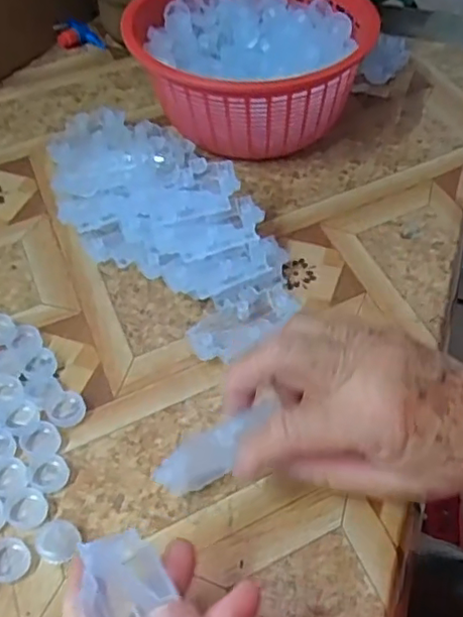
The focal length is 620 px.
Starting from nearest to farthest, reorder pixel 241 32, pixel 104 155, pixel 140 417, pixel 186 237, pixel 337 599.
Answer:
pixel 337 599
pixel 140 417
pixel 186 237
pixel 104 155
pixel 241 32

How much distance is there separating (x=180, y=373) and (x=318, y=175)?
0.220 metres

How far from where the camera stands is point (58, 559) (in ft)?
0.974

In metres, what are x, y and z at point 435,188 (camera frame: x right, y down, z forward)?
(0.160, -0.093, 0.494)

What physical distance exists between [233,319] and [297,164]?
7.14 inches

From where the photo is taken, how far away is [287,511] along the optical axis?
0.308 metres

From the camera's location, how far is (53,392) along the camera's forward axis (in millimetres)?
366

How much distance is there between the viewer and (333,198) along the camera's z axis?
1.592 ft

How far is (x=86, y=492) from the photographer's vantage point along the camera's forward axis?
0.324 meters

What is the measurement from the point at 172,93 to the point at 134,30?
0.061 meters

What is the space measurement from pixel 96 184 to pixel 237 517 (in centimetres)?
25.8

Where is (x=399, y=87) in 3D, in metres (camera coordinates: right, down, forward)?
(0.159, -0.205, 0.604)

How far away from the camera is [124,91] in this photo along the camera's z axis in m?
0.611

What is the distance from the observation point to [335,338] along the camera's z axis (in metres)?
0.280

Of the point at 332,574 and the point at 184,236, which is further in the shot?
the point at 184,236

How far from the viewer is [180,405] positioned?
0.358 meters

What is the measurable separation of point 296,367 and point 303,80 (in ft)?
0.832

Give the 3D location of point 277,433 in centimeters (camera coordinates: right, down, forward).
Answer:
(2.0, 5.5, 27.0)

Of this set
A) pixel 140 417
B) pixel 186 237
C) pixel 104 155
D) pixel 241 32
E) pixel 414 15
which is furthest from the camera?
pixel 414 15

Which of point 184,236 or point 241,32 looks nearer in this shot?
point 184,236

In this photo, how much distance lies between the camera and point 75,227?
1.483 ft

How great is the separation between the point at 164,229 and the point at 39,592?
22.8cm

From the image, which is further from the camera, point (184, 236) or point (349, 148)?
point (349, 148)
